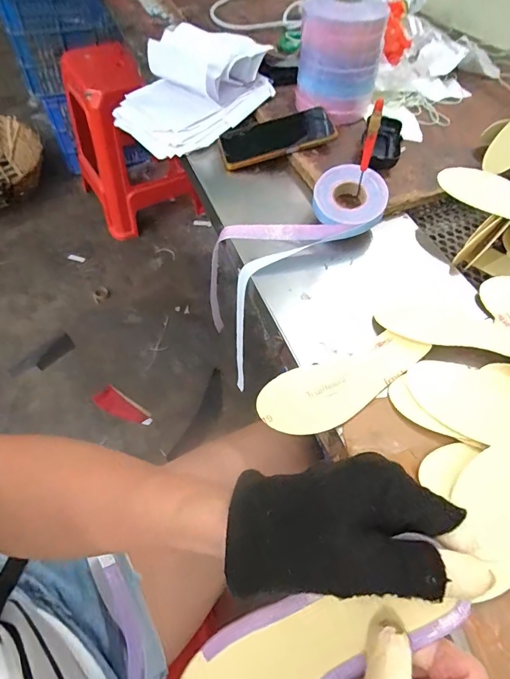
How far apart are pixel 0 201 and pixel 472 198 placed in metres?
1.598

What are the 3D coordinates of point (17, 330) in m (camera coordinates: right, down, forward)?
(-0.761, -0.030, 1.268)

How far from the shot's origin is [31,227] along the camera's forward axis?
146.2 cm

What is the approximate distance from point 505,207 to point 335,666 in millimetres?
483

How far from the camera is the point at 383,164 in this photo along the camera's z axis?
532 millimetres

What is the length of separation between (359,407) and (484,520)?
0.128 m

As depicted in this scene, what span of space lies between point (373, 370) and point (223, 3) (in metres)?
0.923

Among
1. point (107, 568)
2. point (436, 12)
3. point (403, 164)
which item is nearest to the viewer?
point (107, 568)

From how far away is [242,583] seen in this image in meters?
0.190

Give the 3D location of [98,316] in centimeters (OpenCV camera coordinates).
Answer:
(-51.1, -7.5, 129.2)

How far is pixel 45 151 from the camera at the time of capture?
1.582 metres

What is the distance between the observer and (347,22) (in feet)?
1.715

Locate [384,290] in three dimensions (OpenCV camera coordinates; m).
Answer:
(0.149, -0.057, 0.456)

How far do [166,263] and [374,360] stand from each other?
1131 millimetres

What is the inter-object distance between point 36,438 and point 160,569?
205 mm

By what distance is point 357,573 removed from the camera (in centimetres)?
18.0

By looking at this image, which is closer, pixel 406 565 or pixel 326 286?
pixel 406 565

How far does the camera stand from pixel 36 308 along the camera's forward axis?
1.306 metres

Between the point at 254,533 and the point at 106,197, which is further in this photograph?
the point at 106,197

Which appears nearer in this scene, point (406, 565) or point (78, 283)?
point (406, 565)

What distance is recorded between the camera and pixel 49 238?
1.438 meters

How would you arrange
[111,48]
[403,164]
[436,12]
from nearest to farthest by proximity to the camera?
1. [403,164]
2. [436,12]
3. [111,48]

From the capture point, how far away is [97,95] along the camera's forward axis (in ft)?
3.840
